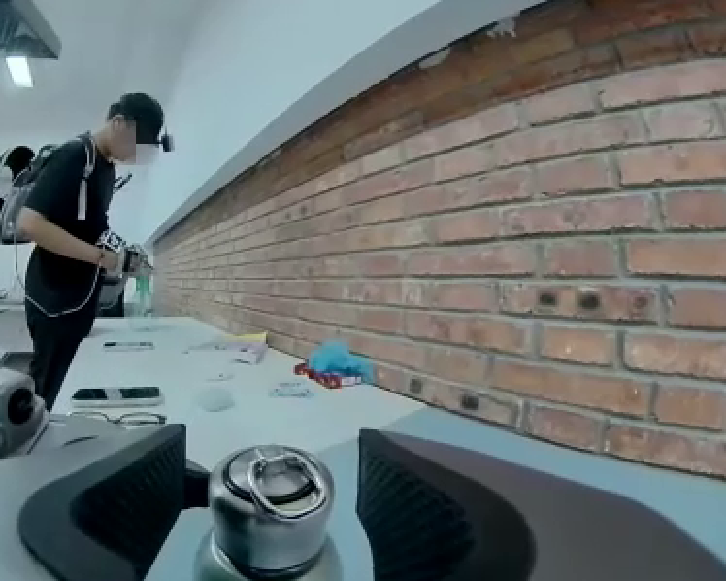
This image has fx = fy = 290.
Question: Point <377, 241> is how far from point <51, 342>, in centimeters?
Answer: 102.3 centimeters

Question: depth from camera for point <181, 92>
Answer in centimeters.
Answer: 158.1 centimeters

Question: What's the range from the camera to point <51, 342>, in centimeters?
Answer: 55.6 centimeters

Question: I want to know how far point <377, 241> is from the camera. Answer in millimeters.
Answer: 639 millimeters

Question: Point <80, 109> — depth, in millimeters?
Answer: 2109 millimeters

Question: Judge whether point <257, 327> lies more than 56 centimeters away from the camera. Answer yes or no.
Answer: yes

